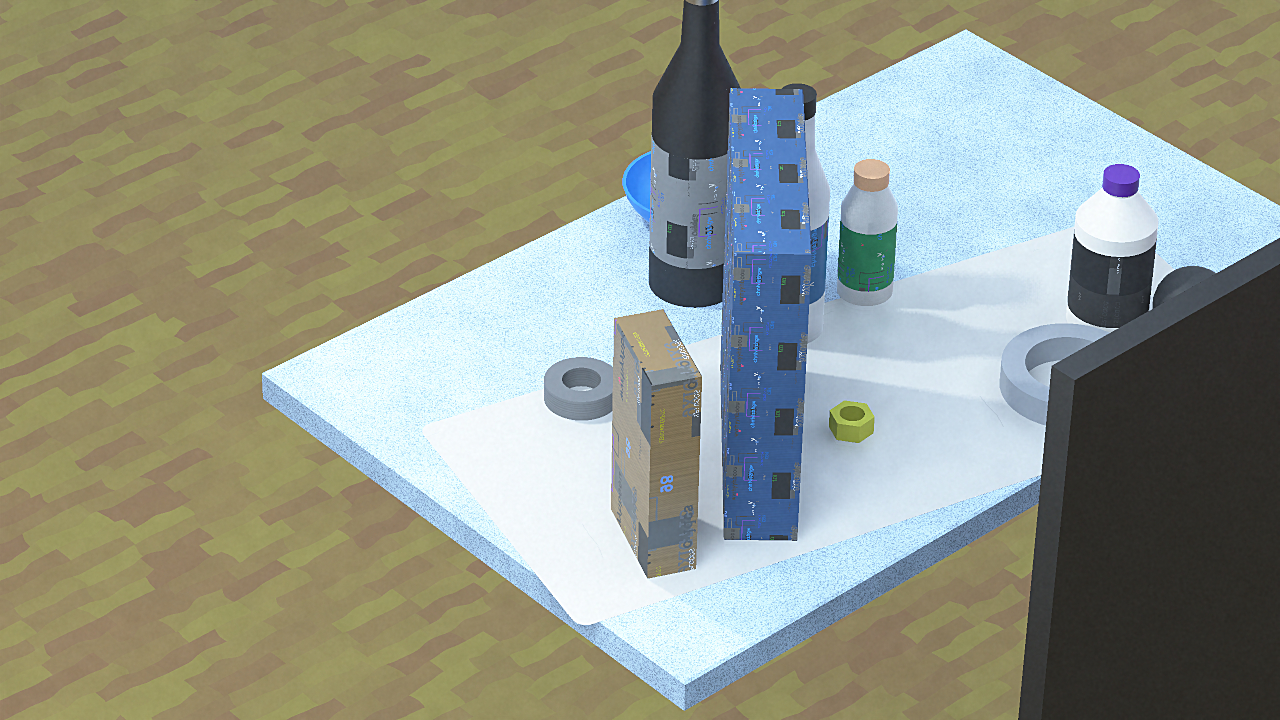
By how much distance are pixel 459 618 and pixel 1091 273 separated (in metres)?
1.22

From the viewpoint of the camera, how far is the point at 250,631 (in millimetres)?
4406

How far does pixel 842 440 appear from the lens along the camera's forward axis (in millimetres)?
3323

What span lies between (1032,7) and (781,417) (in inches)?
94.97

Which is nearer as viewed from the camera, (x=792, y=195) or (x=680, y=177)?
(x=792, y=195)

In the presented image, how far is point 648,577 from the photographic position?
3177mm

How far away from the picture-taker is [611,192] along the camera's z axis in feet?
16.72

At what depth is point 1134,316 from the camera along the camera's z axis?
11.252 ft

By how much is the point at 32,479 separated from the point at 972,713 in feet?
3.60

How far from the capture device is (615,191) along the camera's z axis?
509.7 cm

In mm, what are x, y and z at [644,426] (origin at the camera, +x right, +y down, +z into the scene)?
(3, 50, 3106)

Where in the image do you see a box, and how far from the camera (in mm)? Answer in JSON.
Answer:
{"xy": [764, 314], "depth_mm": 3089}

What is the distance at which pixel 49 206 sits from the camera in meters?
5.05

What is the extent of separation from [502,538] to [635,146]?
200.9cm

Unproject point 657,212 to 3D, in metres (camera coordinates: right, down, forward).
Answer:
(0.015, -0.123, 3.433)

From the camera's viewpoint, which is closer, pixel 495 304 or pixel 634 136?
pixel 495 304

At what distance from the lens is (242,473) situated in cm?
462.7

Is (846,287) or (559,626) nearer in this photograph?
(846,287)
